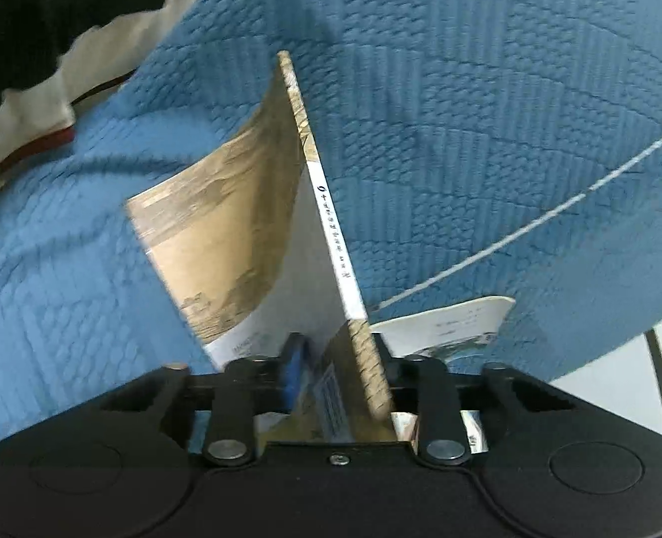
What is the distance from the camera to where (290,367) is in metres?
0.107

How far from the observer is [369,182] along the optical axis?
35.0 centimetres

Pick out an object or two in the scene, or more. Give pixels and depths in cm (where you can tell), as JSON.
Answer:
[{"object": "book", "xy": [220, 236]}, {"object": "blue sofa", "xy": [489, 111], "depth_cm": 29.2}]

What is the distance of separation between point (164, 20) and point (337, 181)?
8.87 inches

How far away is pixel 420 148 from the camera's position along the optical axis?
32.4 cm

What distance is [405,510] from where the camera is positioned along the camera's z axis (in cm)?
4.7

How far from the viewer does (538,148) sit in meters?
0.305

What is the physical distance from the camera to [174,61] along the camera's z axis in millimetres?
255

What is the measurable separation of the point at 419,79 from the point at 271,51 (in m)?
0.129

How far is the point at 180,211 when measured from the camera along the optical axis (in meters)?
0.254

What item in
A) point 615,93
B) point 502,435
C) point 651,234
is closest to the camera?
point 502,435

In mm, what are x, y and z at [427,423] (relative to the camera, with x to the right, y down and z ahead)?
(20, 32, 69)

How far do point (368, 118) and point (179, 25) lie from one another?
18.3 centimetres

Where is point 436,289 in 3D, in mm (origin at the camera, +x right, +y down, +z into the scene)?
(118, 24, 408)

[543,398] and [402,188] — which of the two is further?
[402,188]

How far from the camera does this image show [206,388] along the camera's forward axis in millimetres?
90

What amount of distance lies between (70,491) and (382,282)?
15.49 inches

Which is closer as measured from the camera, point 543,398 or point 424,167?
point 543,398
